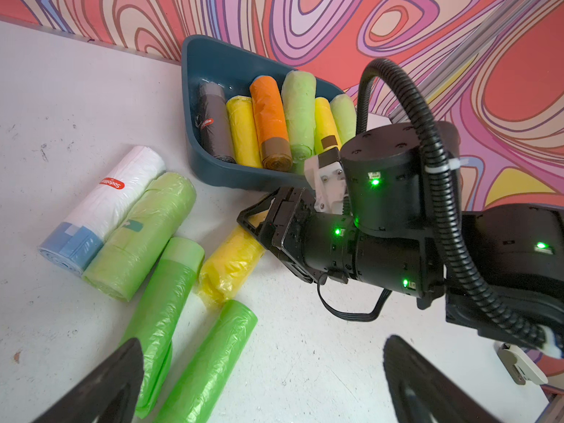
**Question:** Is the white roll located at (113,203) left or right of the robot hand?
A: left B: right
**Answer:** A

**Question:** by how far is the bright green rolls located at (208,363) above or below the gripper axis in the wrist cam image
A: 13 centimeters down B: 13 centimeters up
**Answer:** A

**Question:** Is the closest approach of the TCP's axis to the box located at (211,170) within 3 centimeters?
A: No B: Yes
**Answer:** A

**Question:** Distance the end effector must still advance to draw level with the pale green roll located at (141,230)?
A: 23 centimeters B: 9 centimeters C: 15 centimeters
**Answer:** C

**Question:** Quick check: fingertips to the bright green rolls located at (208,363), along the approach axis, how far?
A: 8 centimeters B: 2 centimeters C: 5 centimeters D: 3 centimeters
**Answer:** A

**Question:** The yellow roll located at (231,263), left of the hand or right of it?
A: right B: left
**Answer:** B

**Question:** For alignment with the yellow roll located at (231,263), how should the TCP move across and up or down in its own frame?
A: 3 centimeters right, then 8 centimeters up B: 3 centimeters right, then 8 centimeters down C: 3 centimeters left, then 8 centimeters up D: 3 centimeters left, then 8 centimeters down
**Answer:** D

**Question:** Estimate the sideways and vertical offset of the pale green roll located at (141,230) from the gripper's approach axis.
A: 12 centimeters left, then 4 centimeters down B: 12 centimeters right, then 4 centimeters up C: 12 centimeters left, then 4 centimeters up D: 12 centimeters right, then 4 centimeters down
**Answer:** A

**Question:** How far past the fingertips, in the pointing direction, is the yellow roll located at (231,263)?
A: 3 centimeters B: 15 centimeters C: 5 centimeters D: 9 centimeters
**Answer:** B

